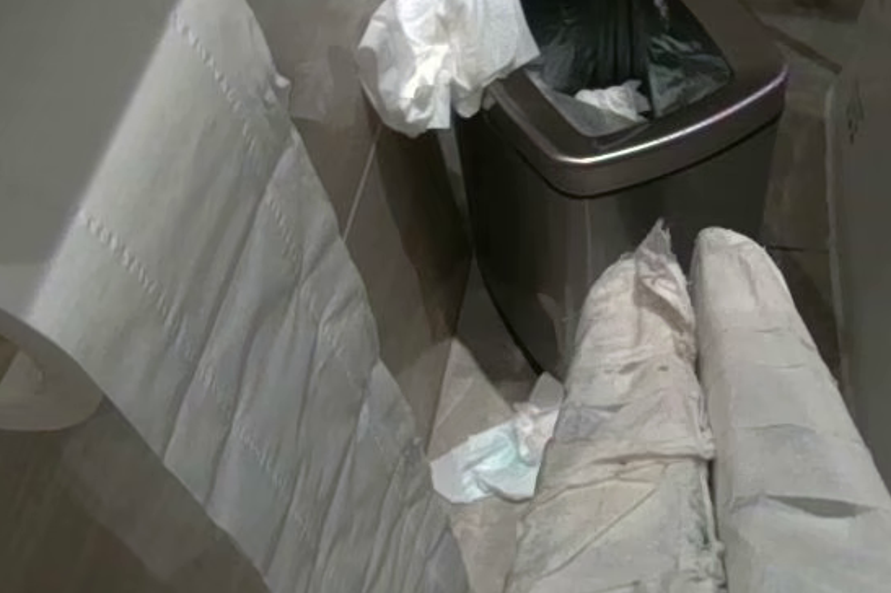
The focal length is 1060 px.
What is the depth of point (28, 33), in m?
0.214
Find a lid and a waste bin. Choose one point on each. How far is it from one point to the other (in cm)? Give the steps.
Lid: at (636, 15), depth ~ 80.6 cm
Waste bin: at (585, 175), depth ~ 65.6 cm
Gap across the image ~ 14.9 cm
Depth gap = 80.6 - 65.6 = 15.0 cm
Total distance = sqrt(gap across the image**2 + depth gap**2) = sqrt(14.9**2 + 15.0**2) = 21.1 cm
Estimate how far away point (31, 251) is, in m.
0.194
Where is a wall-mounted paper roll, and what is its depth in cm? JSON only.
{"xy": [70, 186], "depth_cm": 20.6}
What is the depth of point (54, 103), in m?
0.210
